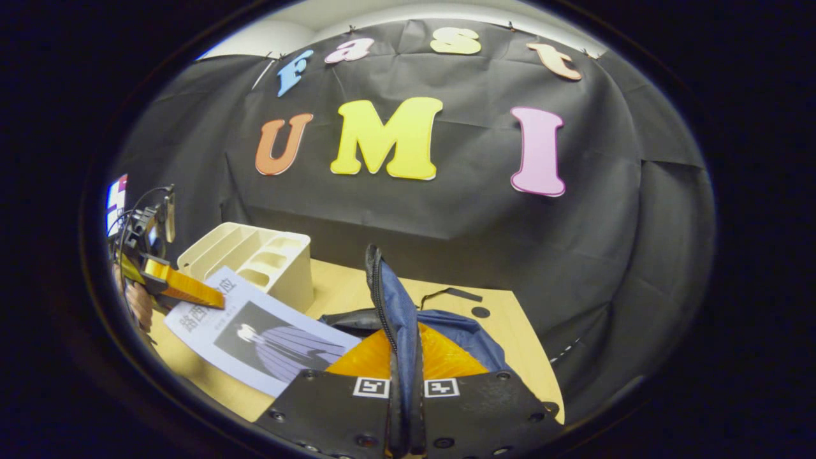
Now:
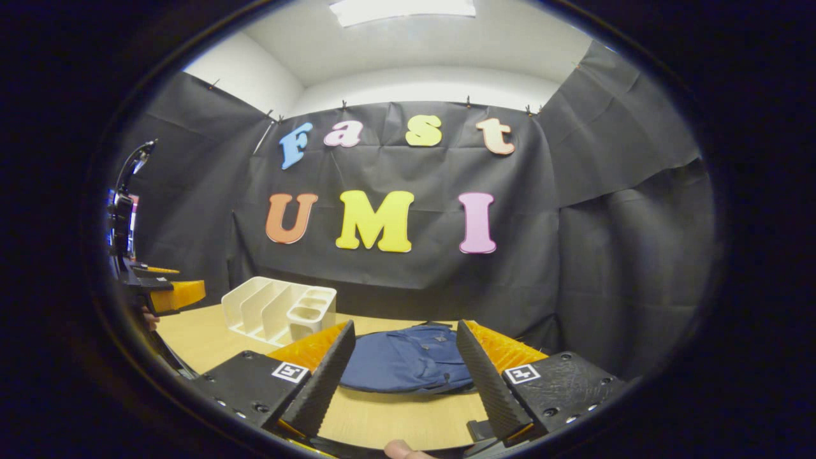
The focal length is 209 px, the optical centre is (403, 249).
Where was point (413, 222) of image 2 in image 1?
[440, 138]
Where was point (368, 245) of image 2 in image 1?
[373, 168]
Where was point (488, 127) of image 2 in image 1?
[543, 49]
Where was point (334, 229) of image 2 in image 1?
[329, 150]
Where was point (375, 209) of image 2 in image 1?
[384, 120]
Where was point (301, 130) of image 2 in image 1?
[300, 58]
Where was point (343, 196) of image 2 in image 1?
[342, 109]
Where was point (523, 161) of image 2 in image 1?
[594, 93]
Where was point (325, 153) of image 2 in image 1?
[325, 71]
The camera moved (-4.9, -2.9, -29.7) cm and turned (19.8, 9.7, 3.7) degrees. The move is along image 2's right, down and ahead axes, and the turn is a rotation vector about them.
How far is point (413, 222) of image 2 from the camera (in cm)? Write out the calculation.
Same point in image 1: (440, 138)
Lens distortion: too large to triangulate
Estimated depth ≈ 91.4 cm
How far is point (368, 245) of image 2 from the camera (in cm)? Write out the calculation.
Same point in image 1: (373, 168)
Lens distortion: too large to triangulate
Estimated depth ≈ 92.0 cm
